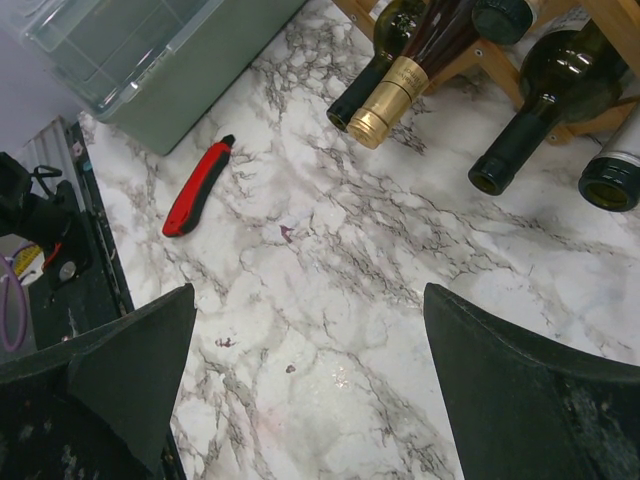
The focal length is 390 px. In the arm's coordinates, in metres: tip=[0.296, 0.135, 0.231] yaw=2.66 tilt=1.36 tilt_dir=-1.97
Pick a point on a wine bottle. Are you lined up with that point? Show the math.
Wine bottle: pixel (574, 75)
Spot straight below the gripper: (406, 376)
Offset right in the picture ≈ 0.158 m
Offset up in the picture ≈ 0.181 m
Picture right, in the arm's axes = (cos(yaw), sin(yaw)) = (cos(2.66), sin(2.66)) = (-0.886, 0.463)
Picture up, in the arm's axes = (-sin(yaw), cos(yaw)) = (-0.463, -0.886)
Move = offset right × picture right + offset up × picture up = 0.158 × (-0.886, 0.463) + 0.181 × (-0.463, -0.886) = (-0.224, -0.087) m
Target = tip + move = (0.296, 0.135) + (-0.224, -0.087) = (0.072, 0.048) m
Distance to move = √((-0.224)² + (-0.087)²) = 0.240 m
Lined up (within 0.02 m)? 0.240 ≥ 0.02, so no
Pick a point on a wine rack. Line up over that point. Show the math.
Wine rack: pixel (616, 17)
Spot straight below the gripper: (406, 376)
Offset right in the picture ≈ 0.173 m
Offset up in the picture ≈ 0.177 m
Picture right, in the arm's axes = (cos(yaw), sin(yaw)) = (cos(2.66), sin(2.66)) = (-0.886, 0.463)
Picture up, in the arm's axes = (-sin(yaw), cos(yaw)) = (-0.463, -0.886)
Move = offset right × picture right + offset up × picture up = 0.173 × (-0.886, 0.463) + 0.177 × (-0.463, -0.886) = (-0.235, -0.077) m
Target = tip + move = (0.296, 0.135) + (-0.235, -0.077) = (0.061, 0.058) m
Distance to move = √((-0.235)² + (-0.077)²) = 0.247 m
Lined up before moving (within 0.02 m)? 0.247 ≥ 0.02, so no
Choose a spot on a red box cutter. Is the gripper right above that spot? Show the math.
Red box cutter: pixel (185, 214)
Spot straight below the gripper: (406, 376)
Offset right in the picture ≈ -0.246 m
Offset up in the picture ≈ 0.202 m
Picture right, in the arm's axes = (cos(yaw), sin(yaw)) = (cos(2.66), sin(2.66)) = (-0.886, 0.463)
Picture up, in the arm's axes = (-sin(yaw), cos(yaw)) = (-0.463, -0.886)
Move = offset right × picture right + offset up × picture up = -0.246 × (-0.886, 0.463) + 0.202 × (-0.463, -0.886) = (0.124, -0.293) m
Target = tip + move = (0.296, 0.135) + (0.124, -0.293) = (0.420, -0.158) m
Distance to move = √(0.124² + (-0.293)²) = 0.318 m
Lined up (within 0.02 m)? 0.318 ≥ 0.02, so no
